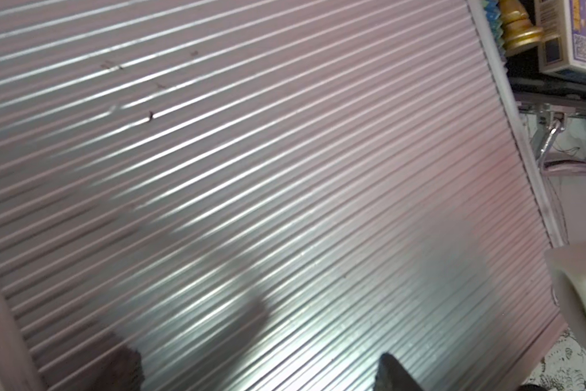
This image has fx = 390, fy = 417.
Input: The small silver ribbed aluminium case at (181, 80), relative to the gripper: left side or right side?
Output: left
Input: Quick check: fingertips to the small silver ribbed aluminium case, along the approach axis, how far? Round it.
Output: 5 cm
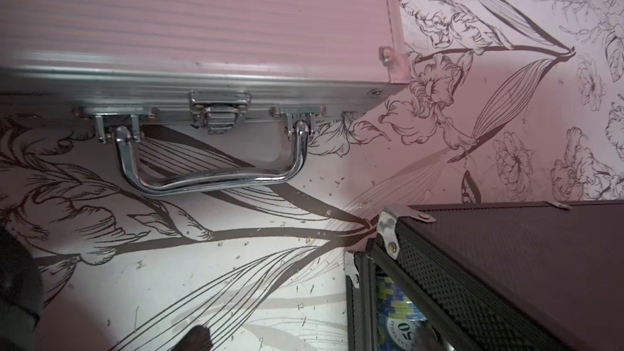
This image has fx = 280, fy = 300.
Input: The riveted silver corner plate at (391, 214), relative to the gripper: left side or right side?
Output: right
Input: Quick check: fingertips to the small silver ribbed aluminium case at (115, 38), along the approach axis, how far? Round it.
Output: 5 cm
